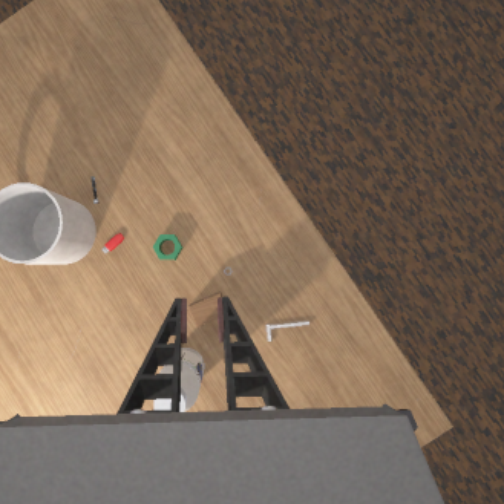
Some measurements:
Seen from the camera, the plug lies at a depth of 464 millimeters.
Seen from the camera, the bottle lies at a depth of 361 millimeters.
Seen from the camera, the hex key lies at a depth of 451 millimeters.
